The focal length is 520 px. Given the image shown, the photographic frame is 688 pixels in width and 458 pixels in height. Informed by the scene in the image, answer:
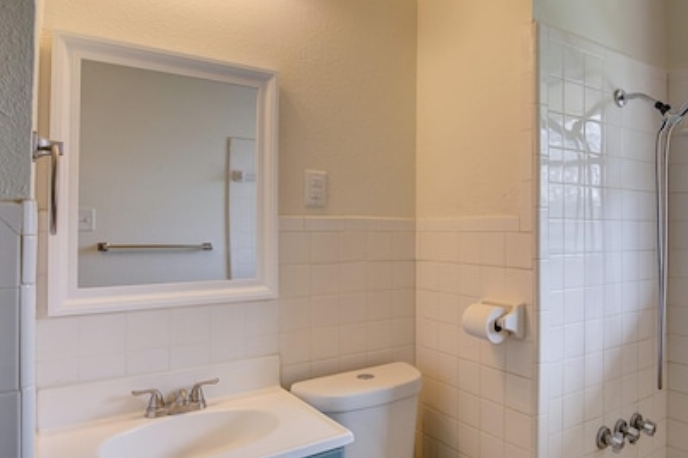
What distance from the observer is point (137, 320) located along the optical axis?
5.13ft

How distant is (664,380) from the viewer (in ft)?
6.20

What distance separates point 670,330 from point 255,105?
5.76ft

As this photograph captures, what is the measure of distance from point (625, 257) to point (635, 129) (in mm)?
476

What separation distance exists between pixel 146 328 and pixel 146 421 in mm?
250

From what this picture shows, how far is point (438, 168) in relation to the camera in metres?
1.89

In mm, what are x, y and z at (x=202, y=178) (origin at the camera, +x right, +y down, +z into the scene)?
(-423, -157, 1659)

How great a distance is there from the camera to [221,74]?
5.43 feet

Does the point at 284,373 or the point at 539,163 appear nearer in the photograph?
the point at 539,163

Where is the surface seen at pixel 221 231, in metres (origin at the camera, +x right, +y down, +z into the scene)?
(-0.37, 0.01, 1.68)

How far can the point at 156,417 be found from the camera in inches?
60.0

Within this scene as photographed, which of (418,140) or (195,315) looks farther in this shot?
(418,140)

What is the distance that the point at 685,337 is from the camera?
1837mm

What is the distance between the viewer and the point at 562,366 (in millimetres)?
1548

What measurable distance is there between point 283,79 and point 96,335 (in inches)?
37.1

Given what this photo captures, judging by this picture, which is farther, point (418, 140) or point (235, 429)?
point (418, 140)

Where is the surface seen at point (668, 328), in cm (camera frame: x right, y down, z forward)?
(127, 39, 189)

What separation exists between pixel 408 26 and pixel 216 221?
1.04 metres

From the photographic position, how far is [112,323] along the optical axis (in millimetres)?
1533

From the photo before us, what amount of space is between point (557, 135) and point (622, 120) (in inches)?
15.4

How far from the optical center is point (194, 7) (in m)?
1.63
